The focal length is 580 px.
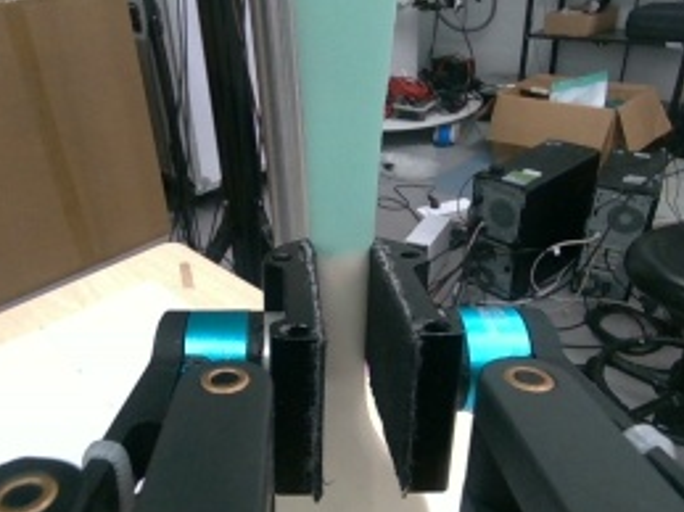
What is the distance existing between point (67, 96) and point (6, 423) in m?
1.562

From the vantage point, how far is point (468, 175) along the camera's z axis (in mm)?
2544

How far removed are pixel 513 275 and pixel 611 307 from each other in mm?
254

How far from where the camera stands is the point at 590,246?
64.06 inches

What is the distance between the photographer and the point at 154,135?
6.723 feet

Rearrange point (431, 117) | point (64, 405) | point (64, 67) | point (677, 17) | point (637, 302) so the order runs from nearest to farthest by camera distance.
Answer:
point (64, 405), point (637, 302), point (64, 67), point (677, 17), point (431, 117)

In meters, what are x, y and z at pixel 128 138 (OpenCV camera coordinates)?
(-0.747, -0.411, 1.944)

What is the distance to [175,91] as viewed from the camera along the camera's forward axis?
5.884 feet

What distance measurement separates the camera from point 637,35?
8.246ft

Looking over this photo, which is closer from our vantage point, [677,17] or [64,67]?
[64,67]

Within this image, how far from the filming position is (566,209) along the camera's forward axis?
1666mm

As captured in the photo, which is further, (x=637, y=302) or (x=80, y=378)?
(x=637, y=302)

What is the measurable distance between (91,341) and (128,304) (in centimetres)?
6.7

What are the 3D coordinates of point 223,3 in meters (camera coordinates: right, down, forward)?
(-0.256, -0.540, 1.216)

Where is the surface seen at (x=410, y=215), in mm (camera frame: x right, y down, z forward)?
(258, -157, 2261)

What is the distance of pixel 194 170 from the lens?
2.077m

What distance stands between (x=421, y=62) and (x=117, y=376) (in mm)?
3179

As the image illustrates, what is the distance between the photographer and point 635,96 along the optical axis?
2.383 meters

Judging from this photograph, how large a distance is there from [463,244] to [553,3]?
1.675 m

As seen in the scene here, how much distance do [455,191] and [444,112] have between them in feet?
2.280

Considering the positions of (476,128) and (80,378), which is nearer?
(80,378)

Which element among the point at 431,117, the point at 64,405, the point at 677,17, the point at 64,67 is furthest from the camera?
the point at 431,117

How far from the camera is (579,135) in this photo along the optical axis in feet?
7.578
